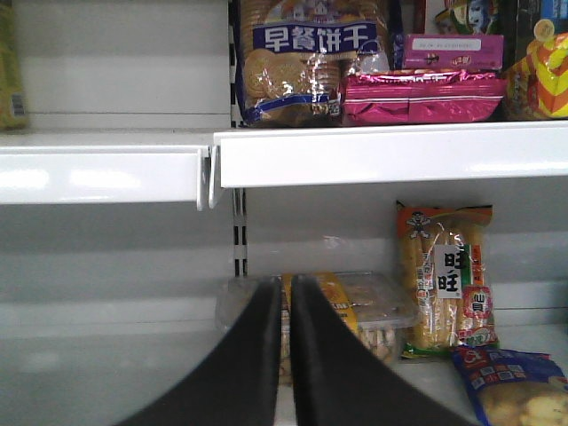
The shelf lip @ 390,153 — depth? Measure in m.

0.251

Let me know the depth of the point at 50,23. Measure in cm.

55.8

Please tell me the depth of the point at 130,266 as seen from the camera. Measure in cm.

62.9

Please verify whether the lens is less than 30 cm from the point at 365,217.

No.

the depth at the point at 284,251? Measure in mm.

635

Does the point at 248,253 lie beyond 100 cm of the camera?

No.

